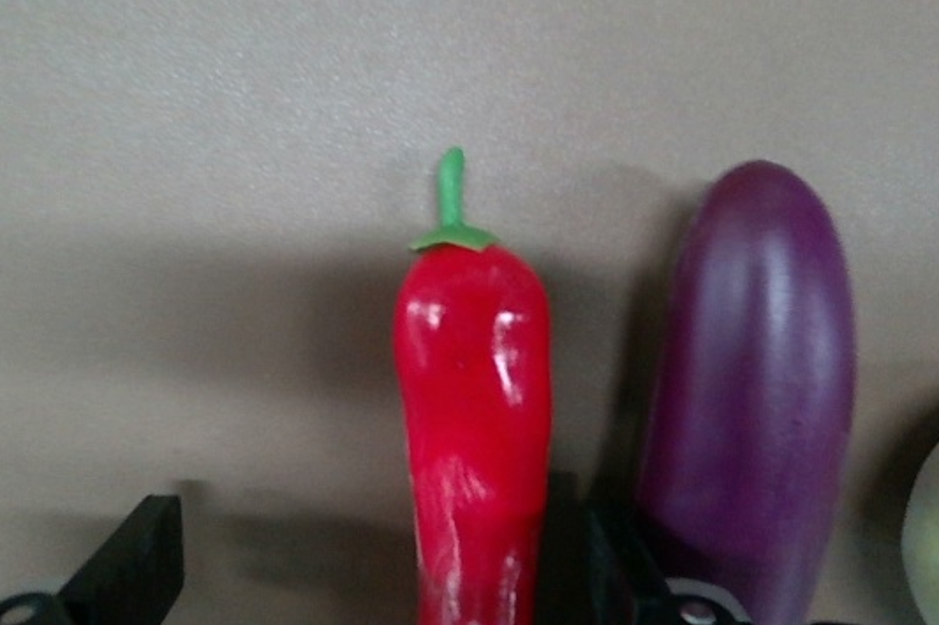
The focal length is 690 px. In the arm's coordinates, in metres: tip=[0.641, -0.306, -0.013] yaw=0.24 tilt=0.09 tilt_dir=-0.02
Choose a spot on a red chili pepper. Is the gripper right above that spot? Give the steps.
Red chili pepper: at (471, 308)
Spot straight below the gripper: (385, 512)
Gap right in the image ≈ 0.016 m
Gap up in the image ≈ 0.055 m
Image right, in the arm's axes = (cos(yaw), sin(yaw)) = (cos(0.24), sin(0.24)) = (0.971, 0.238)
Image up, in the arm's axes = (-sin(yaw), cos(yaw)) = (-0.238, 0.971)
Move = gap right × image right + gap up × image up = 0.016 × (0.971, 0.238) + 0.055 × (-0.238, 0.971) = (0.002, 0.057) m
New position = tip + move = (0.641, -0.306) + (0.002, 0.057) = (0.643, -0.249) m
Length of the move = √(0.002² + 0.057²) = 0.057 m
Lined up (within 0.02 m)? 0.057 ≥ 0.02, so no
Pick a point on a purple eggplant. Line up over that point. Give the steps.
Purple eggplant: at (753, 391)
Spot straight below the gripper: (385, 512)
Gap right in the image ≈ 0.066 m
Gap up in the image ≈ 0.040 m
Image right, in the arm's axes = (cos(yaw), sin(yaw)) = (cos(0.24), sin(0.24)) = (0.971, 0.238)
Image up, in the arm's axes = (-sin(yaw), cos(yaw)) = (-0.238, 0.971)
Move = gap right × image right + gap up × image up = 0.066 × (0.971, 0.238) + 0.040 × (-0.238, 0.971) = (0.055, 0.055) m
New position = tip + move = (0.641, -0.306) + (0.055, 0.055) = (0.696, -0.251) m
Length of the move = √(0.055² + 0.055²) = 0.078 m
Lined up to begin with (within 0.02 m)? 0.078 ≥ 0.02, so no
